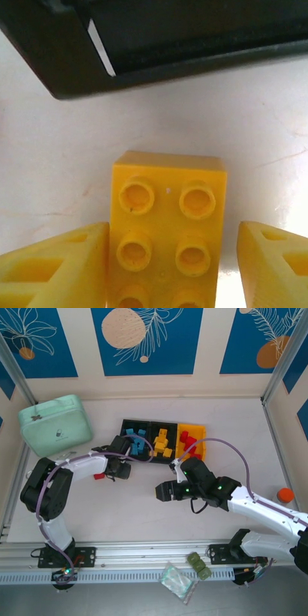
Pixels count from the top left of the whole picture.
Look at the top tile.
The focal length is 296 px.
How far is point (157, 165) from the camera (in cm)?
8.0
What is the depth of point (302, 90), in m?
0.10
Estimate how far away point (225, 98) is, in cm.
9.7
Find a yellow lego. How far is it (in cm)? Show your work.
Location: (168, 226)
Opposite edges: (109, 228), (222, 235)
Apparent size = √((222 - 109)² + (235 - 228)²) = 113 px
Real size ≈ 3.1 cm
Depth = focal length · real size / apparent size = 296 · 3.1 / 113 = 8.1 cm
